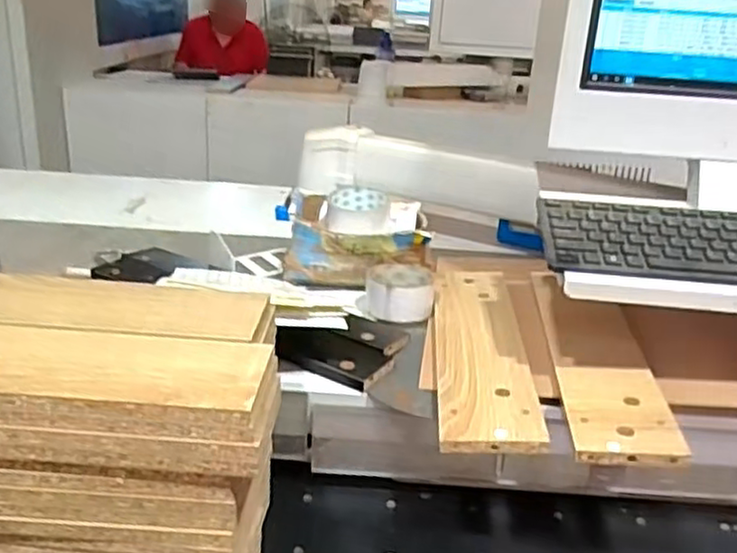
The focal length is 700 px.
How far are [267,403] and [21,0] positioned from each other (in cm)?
177.7

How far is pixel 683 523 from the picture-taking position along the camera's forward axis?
68.3 centimetres

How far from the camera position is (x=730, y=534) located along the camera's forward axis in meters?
0.673

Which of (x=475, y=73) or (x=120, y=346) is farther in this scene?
(x=475, y=73)

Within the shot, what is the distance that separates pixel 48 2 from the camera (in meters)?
1.951

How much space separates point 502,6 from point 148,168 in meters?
1.364

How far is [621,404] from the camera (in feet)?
2.032

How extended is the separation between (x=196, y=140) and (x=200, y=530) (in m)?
1.942

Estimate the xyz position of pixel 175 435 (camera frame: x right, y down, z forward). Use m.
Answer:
(-0.123, 0.101, 0.445)

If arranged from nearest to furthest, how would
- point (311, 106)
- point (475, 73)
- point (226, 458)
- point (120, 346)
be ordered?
point (226, 458) < point (120, 346) < point (311, 106) < point (475, 73)

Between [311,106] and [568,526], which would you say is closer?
[568,526]

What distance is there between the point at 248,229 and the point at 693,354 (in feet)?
2.236

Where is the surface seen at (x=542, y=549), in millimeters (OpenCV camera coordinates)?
(158, 249, 636)

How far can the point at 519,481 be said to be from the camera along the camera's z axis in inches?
27.53

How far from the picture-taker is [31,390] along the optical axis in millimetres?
437

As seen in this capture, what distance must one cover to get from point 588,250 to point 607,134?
0.180m

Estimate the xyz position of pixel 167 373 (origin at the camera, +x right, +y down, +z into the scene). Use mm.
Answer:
(-134, 65, 465)

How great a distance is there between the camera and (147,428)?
0.443 meters

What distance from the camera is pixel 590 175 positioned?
0.958 metres

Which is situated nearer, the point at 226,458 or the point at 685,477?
the point at 226,458

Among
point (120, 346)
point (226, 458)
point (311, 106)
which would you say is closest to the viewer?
point (226, 458)

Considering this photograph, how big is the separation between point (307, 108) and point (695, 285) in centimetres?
181.3

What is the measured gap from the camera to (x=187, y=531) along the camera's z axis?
47.3 centimetres
